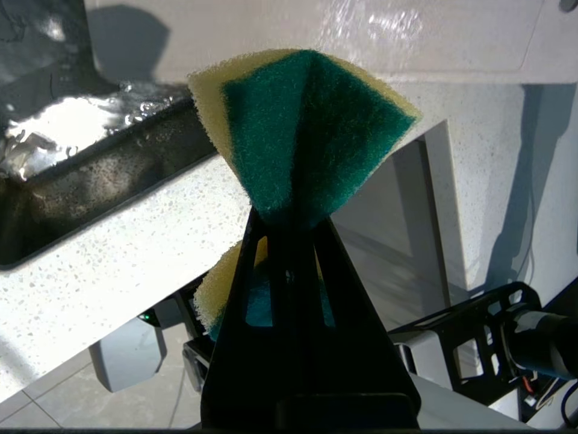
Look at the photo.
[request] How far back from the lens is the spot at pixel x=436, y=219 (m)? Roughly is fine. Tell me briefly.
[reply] About 0.64 m from the camera.
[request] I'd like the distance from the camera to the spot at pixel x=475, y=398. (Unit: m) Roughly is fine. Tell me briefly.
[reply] 0.61 m, roughly.
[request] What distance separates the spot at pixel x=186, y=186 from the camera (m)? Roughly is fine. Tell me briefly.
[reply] Around 0.35 m.
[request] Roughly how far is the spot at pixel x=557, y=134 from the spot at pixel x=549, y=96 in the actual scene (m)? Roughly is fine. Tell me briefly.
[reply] About 0.07 m, straight-line.
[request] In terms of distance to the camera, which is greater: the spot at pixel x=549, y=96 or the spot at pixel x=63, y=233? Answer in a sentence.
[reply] The more distant is the spot at pixel x=549, y=96.
